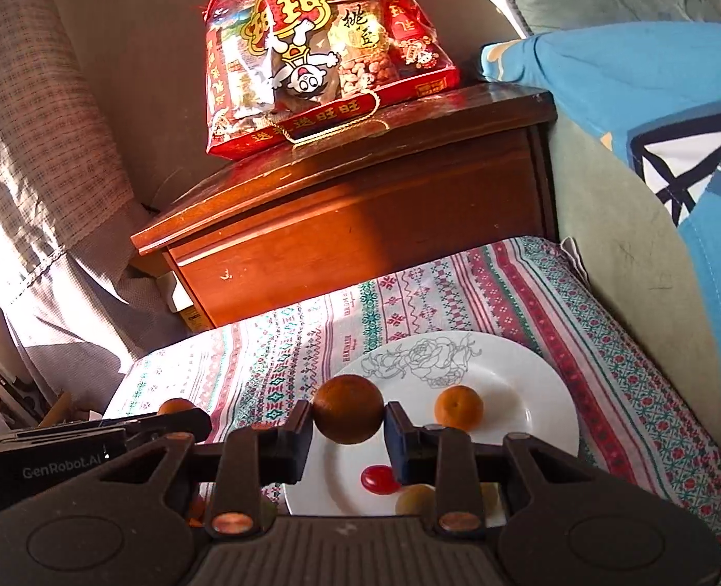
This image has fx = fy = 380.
Depth-wise, the plate at (532,386) or point (432,37): which comes first?
The plate at (532,386) is closest.
Determine whether point (519,323) or point (177,454) is closer to the camera.
Point (177,454) is the nearer one.
Looking at this photo, what's the depth of point (472,92)? No need to be exact.
Approximately 42 cm.
